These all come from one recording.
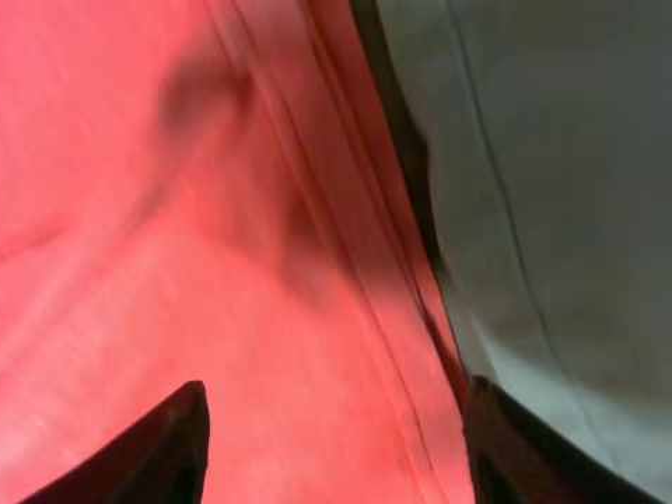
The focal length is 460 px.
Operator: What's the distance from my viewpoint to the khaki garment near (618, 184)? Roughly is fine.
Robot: Approx. 113 mm
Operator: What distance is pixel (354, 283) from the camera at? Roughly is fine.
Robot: Approx. 137 mm
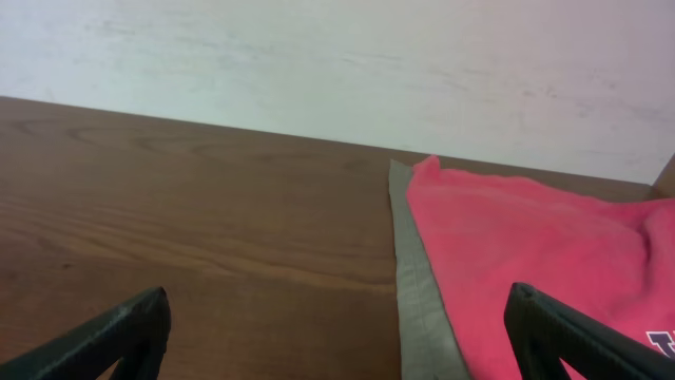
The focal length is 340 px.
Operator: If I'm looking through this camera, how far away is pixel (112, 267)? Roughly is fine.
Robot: Approx. 314 mm
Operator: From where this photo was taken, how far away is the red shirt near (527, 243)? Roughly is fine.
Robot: Approx. 359 mm
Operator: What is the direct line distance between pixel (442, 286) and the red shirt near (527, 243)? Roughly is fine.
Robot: Approx. 125 mm
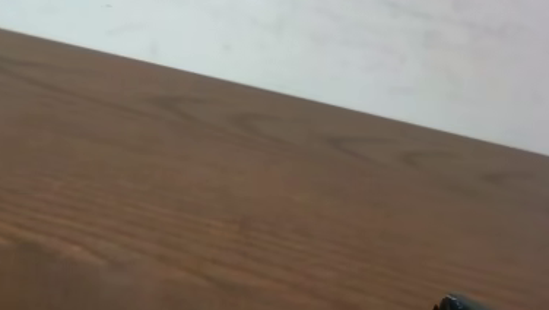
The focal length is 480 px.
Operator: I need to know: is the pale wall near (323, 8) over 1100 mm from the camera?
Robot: No
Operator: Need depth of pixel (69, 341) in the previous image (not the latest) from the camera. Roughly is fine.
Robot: Approx. 64 mm
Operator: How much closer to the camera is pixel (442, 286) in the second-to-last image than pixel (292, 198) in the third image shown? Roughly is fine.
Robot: 138 mm
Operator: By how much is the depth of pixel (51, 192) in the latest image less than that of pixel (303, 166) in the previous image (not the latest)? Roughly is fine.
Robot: 181 mm
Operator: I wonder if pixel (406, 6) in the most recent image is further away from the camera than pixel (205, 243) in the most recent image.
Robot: Yes
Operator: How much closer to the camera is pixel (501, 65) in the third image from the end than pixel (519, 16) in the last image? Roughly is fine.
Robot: 500 mm
